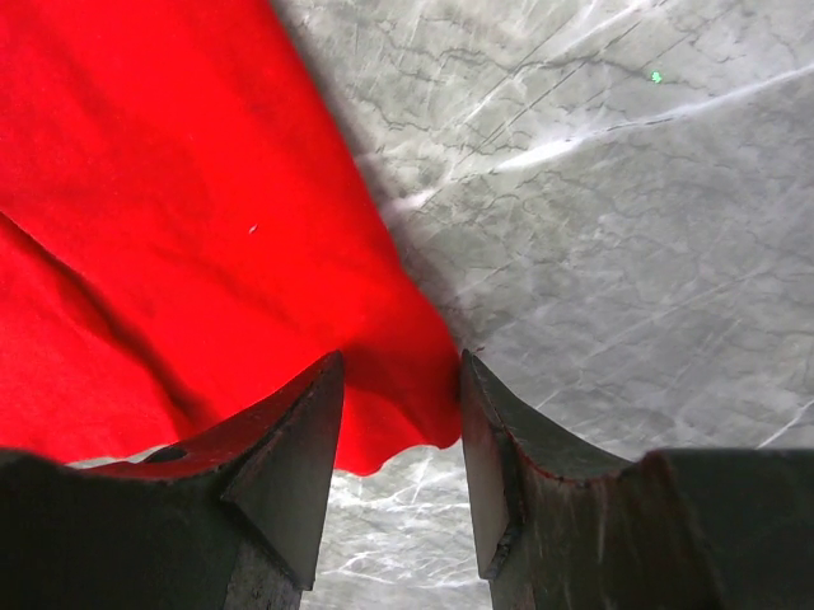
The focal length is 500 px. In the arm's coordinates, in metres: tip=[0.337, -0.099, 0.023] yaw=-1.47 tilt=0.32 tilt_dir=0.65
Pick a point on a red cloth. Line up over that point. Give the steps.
Red cloth: at (196, 244)
Spot straight below the gripper: (400, 359)
Error right in the picture ≈ -0.060 m
Error up in the picture ≈ 0.032 m
Picture right, in the arm's axes = (cos(yaw), sin(yaw)) = (cos(-1.47), sin(-1.47)) = (0.101, -0.995)
Picture up, in the arm's axes = (-sin(yaw), cos(yaw)) = (0.995, 0.101)
Move = error right × picture right + error up × picture up = -0.060 × (0.101, -0.995) + 0.032 × (0.995, 0.101) = (0.026, 0.063) m
New position = tip + move = (0.337, -0.099) + (0.026, 0.063) = (0.363, -0.036) m
Length of the move = √(0.026² + 0.063²) = 0.068 m
Lined up before the move (within 0.02 m)? 0.068 ≥ 0.02, so no
